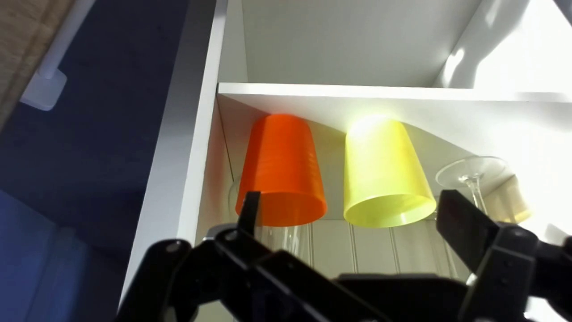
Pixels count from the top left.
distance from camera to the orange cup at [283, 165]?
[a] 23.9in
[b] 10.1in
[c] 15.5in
[b]
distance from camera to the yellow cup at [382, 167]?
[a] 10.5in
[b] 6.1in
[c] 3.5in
[a]
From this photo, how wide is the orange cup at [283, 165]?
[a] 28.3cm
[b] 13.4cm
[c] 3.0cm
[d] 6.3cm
[d]
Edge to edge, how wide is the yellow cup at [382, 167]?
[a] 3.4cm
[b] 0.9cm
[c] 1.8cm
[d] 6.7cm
[d]
